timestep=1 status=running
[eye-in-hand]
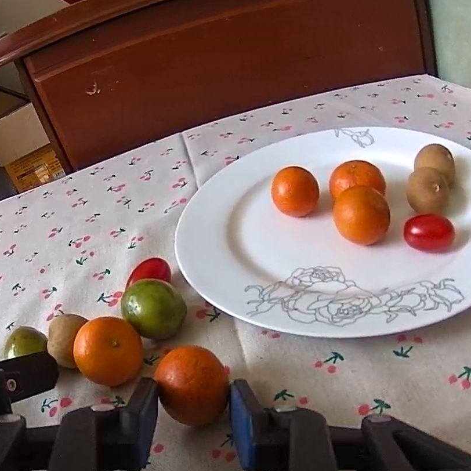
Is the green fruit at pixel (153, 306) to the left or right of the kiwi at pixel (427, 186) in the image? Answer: left
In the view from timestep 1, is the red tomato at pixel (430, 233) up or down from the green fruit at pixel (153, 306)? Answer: up
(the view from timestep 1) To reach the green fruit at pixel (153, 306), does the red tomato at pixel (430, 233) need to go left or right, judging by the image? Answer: left
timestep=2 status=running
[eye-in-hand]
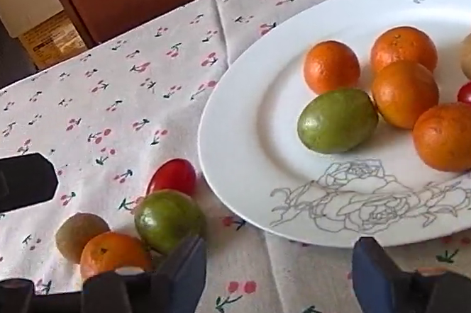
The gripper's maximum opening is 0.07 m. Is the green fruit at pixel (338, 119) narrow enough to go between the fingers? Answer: yes
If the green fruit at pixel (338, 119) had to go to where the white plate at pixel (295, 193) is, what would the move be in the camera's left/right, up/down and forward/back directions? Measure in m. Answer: left: 0.02 m; down: 0.03 m; back: 0.01 m
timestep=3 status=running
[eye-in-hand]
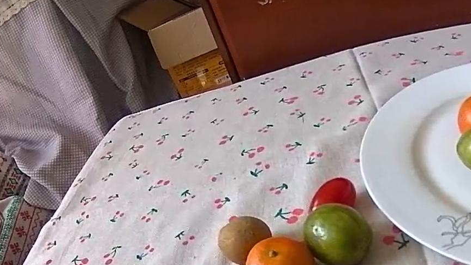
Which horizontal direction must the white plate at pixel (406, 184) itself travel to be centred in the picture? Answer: left
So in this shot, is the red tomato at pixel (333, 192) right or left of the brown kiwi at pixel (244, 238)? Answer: right
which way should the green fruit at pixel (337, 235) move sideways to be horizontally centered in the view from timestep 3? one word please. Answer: left
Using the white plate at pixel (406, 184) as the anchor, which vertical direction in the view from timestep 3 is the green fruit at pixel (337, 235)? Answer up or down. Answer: down
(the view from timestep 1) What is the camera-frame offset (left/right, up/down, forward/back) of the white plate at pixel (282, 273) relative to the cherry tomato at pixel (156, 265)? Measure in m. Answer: right: 0.07 m; down: 0.00 m; back: 0.02 m
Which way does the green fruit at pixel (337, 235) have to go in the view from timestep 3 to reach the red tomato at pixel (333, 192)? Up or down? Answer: up
